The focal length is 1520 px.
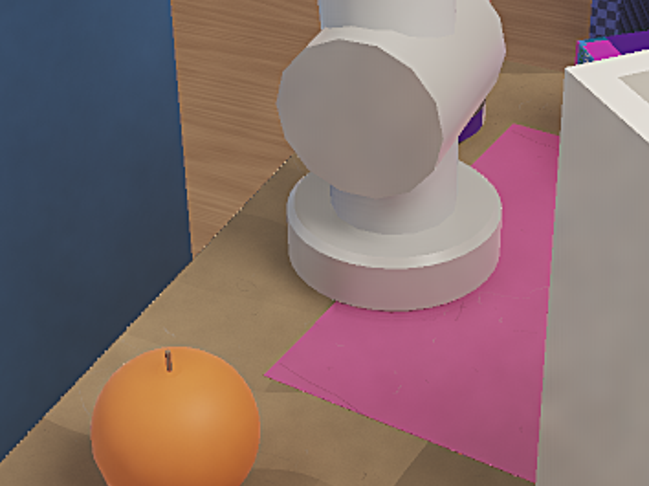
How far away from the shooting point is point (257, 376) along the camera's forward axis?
755 millimetres

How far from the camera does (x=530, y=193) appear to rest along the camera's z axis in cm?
88.4

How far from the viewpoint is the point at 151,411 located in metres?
0.64

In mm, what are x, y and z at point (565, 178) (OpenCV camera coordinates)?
(91, -24, 573)

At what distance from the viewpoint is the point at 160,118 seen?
1.17m

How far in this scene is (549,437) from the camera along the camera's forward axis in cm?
64.5

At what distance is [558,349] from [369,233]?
0.645 ft

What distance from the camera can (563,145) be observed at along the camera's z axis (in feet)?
1.86

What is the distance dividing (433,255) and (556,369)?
166mm

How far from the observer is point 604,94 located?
53.6cm

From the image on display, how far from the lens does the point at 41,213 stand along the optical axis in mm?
1046

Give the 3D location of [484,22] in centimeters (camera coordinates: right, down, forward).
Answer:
(8.2, -11.3, 77.4)

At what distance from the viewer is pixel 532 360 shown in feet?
2.50

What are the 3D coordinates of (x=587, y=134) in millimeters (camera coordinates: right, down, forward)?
(95, -39, 548)
